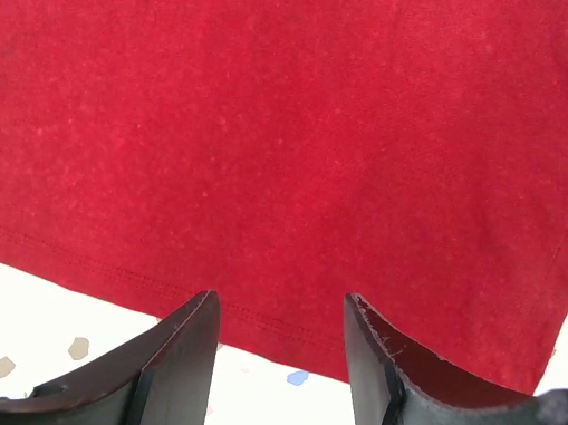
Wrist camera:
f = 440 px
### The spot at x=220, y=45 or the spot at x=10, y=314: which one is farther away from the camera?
The spot at x=10, y=314.

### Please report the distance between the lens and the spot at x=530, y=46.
It's 204 mm away.

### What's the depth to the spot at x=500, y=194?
I'd say 214 mm.

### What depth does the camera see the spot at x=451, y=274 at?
Estimated at 224 mm.

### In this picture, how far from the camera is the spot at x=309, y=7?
I'd say 227 mm.

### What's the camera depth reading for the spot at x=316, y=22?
The depth is 227 mm.

